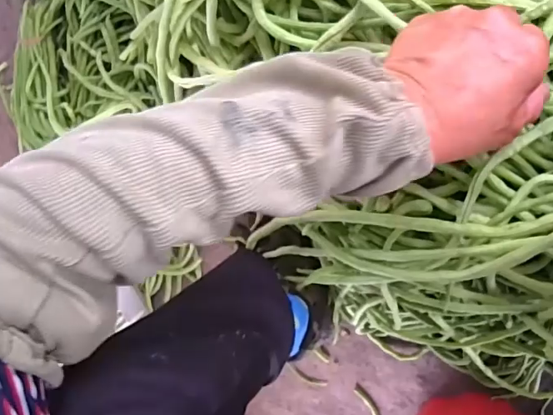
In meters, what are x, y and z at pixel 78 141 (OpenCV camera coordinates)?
(-0.086, -0.029, 0.209)

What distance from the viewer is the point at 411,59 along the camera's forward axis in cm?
24.2

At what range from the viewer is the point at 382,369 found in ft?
2.003

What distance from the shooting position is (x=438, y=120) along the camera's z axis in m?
0.230

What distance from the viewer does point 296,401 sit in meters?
0.732

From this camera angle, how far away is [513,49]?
0.225m

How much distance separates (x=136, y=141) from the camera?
0.205 m

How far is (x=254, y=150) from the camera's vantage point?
209 millimetres

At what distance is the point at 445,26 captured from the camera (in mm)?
243

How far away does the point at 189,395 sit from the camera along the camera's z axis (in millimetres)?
262
